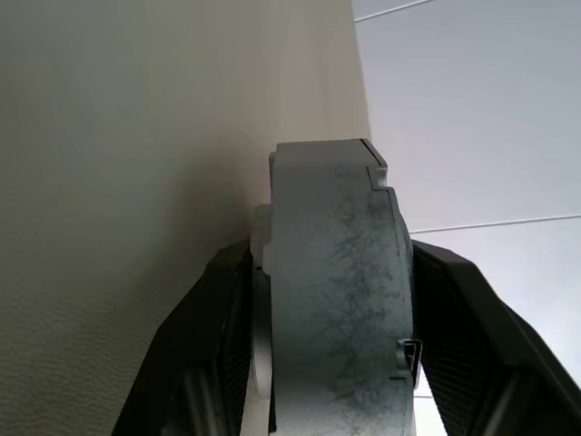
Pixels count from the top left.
In camera coordinates, the housing seen at (335, 292) has a depth of 0.070 m.
The surface at (61, 254) appears at a camera distance of 0.069 m.
Looking through the camera, the surface at (54, 315) is about 0.066 m away.
